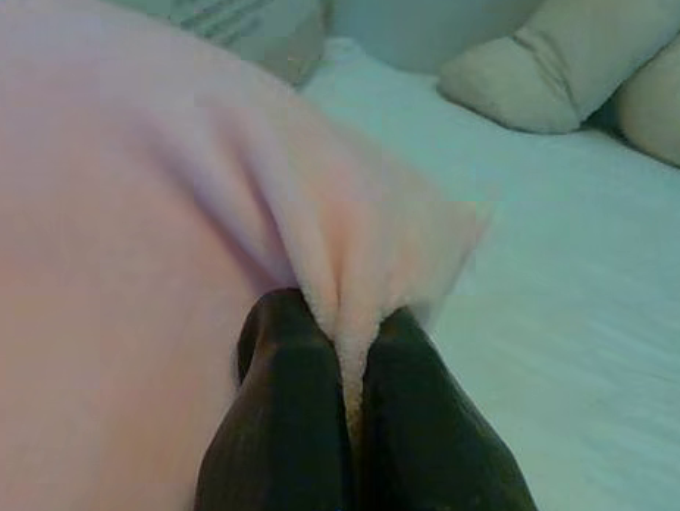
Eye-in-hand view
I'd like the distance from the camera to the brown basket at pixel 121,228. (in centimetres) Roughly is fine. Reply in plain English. The camera can't see the brown basket from here.
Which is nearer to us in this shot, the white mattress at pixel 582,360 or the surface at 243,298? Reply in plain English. the surface at 243,298
